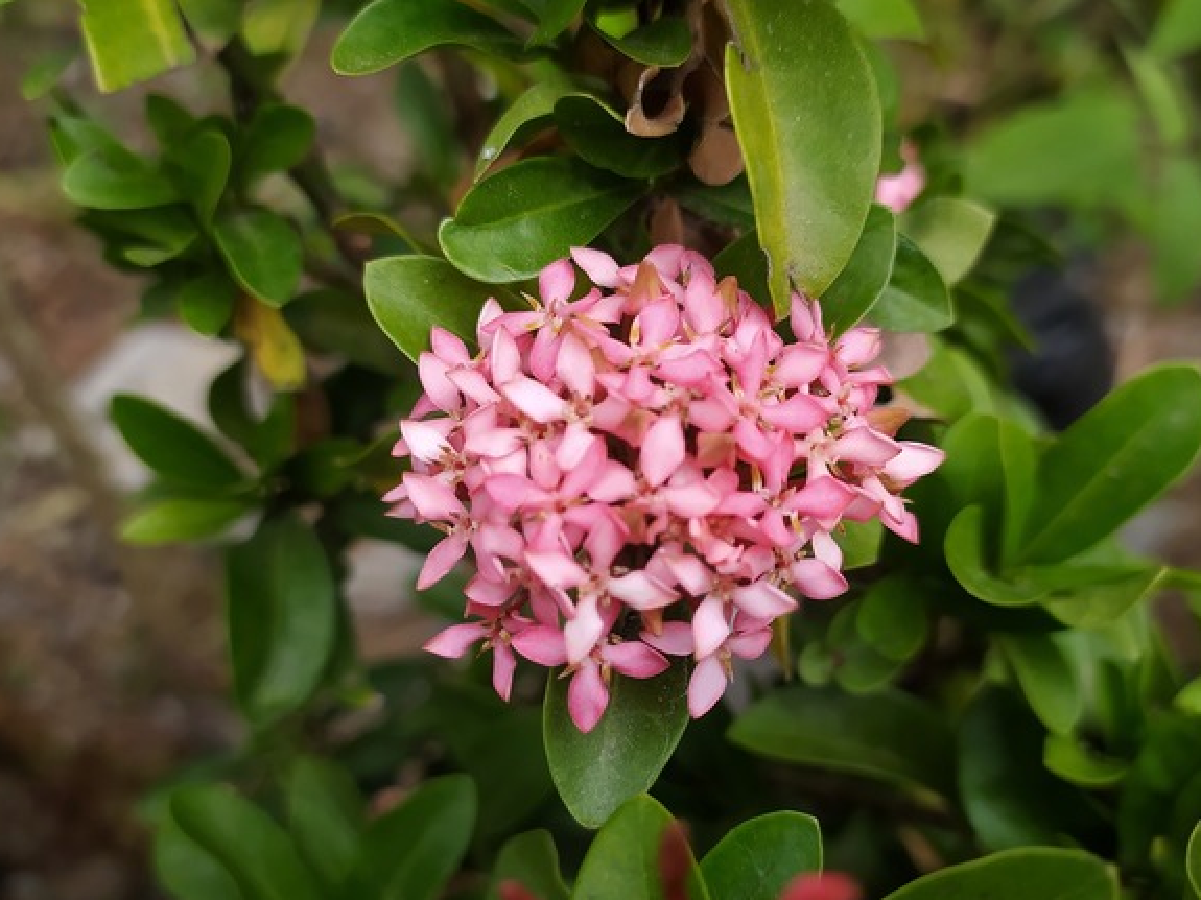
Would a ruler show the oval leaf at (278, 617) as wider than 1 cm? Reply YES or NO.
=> YES.
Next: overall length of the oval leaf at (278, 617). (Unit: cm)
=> Approx. 4.1 cm.
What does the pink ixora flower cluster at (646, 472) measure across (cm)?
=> Approx. 8.1 cm.
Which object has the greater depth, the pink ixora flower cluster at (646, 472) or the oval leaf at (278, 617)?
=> The oval leaf.
